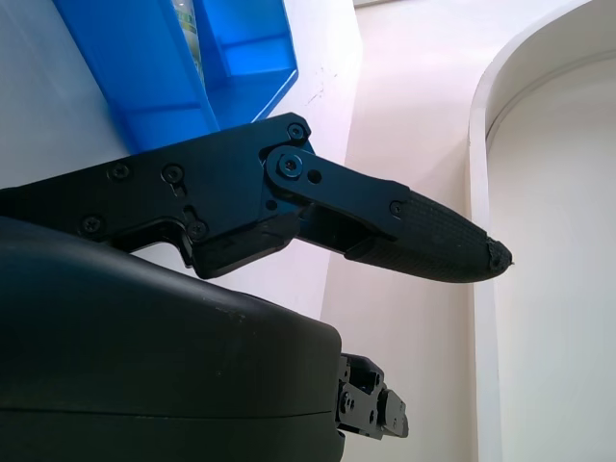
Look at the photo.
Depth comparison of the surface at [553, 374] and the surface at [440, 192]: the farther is the surface at [440, 192].
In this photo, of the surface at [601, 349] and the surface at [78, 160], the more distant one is the surface at [601, 349].
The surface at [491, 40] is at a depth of 81.7 cm.
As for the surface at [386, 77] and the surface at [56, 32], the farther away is the surface at [386, 77].
